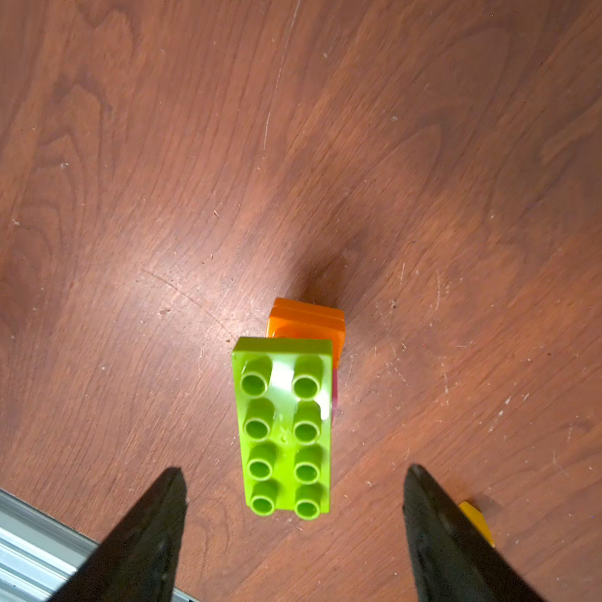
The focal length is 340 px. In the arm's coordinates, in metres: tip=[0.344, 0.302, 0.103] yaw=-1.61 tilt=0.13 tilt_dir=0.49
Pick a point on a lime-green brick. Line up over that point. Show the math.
Lime-green brick: pixel (280, 368)
Spot straight below the gripper: (303, 420)
Error right in the picture ≈ -0.009 m
Error up in the picture ≈ 0.017 m
Picture right, in the arm's axes = (cos(yaw), sin(yaw)) = (cos(-1.61), sin(-1.61)) = (-0.039, -0.999)
Picture up, in the arm's axes = (-sin(yaw), cos(yaw)) = (0.999, -0.039)
Move = error right * picture right + error up * picture up = -0.009 * (-0.039, -0.999) + 0.017 * (0.999, -0.039) = (0.017, 0.008) m
New position = tip + move = (0.344, 0.302) + (0.017, 0.008) = (0.361, 0.310) m
Distance to move = sqrt(0.017^2 + 0.008^2) = 0.019 m
Lined up already (within 0.02 m)? 0.019 < 0.02, so yes
